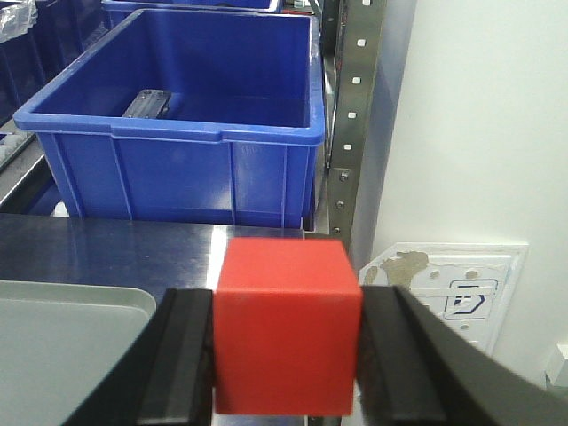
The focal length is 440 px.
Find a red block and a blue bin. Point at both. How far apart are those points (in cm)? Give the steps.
Red block: pixel (287, 299), depth ≈ 10.0 cm
Blue bin: pixel (227, 159), depth ≈ 48.5 cm
Gap across the image ≈ 9.2 cm
Depth gap = 48.5 - 10.0 = 38.5 cm
Straight-line distance = sqrt(gap across the image^2 + depth gap^2) = sqrt(9.2^2 + 38.5^2) = 39.6 cm
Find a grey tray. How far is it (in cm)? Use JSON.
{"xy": [64, 332], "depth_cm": 38.5}
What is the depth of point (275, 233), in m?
0.54
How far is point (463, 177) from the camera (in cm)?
73.6
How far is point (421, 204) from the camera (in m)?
0.76
